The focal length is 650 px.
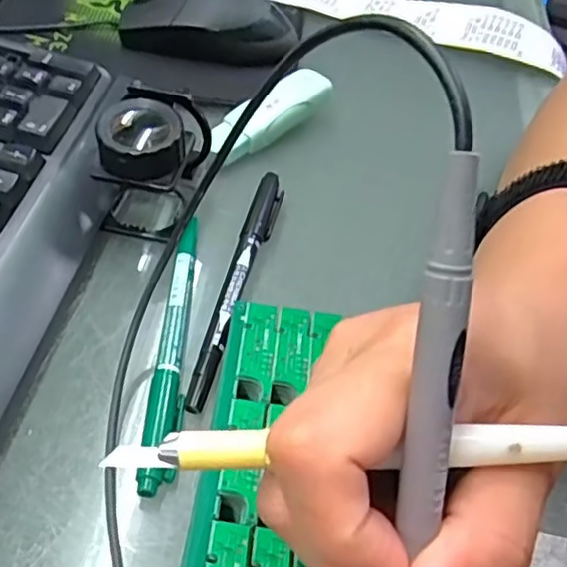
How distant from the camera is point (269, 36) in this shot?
0.409m

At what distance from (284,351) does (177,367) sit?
0.045 m

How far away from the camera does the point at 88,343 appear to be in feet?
0.884

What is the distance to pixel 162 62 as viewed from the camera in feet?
1.356

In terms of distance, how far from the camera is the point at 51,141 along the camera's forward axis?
31.2 cm

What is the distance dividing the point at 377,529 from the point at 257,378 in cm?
10.0

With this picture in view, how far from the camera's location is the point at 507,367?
0.535 ft

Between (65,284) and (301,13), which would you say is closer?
(65,284)

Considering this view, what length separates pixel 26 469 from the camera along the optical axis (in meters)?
0.231

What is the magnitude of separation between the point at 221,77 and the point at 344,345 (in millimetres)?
278

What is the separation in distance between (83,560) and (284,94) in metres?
0.262

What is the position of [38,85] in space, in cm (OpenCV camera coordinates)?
(-13.0, -10.5, 33.3)

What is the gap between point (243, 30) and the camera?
402 mm

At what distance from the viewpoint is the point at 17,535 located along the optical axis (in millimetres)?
215

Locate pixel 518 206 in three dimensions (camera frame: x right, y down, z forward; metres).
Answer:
(0.089, -0.029, 0.255)

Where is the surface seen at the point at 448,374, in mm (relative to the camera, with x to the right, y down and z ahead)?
(34, 19, 138)

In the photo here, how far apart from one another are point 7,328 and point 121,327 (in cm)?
4.7

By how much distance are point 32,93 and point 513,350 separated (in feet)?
0.896

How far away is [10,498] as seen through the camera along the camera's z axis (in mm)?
224
